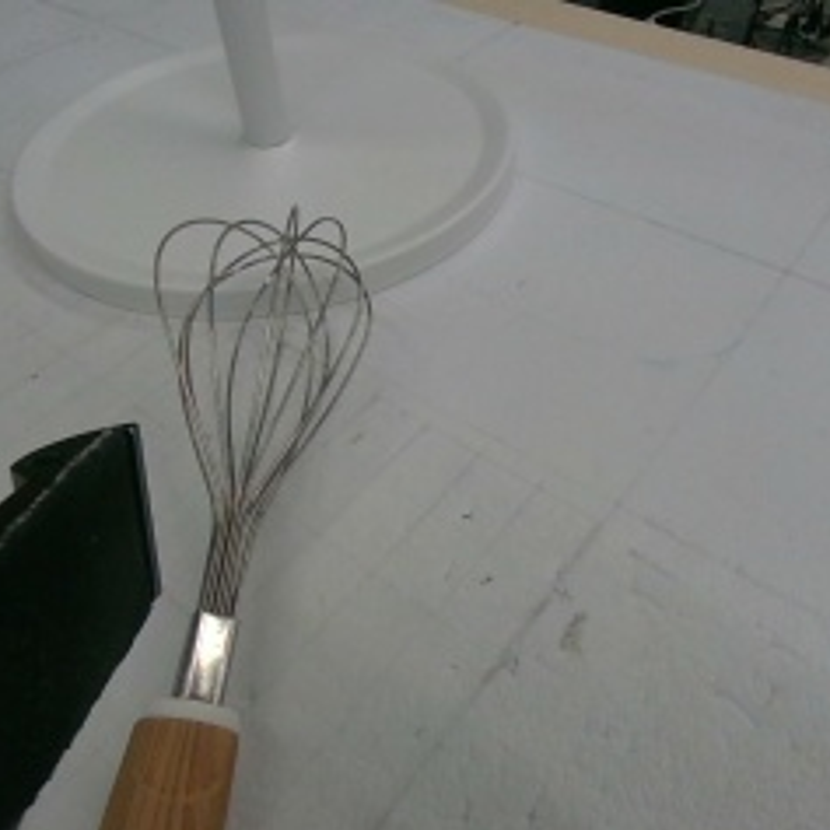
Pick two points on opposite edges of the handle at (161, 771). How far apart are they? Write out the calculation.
Actual size ≈ 2.0 cm
Endpoints: (124, 766), (227, 782)
Apparent size = √((227 - 124)² + (782 - 766)²) = 104 px
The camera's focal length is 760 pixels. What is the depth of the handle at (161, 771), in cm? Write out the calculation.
Distance = focal length × actual size / apparent size = 760 × 2.0 / 104 = 14.6 cm
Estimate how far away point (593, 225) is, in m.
0.288
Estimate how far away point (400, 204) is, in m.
0.284
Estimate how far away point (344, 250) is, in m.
0.267
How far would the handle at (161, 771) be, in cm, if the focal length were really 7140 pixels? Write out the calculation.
Distance = focal length × actual size / apparent size = 7140 × 2.0 / 104 = 137.3 cm
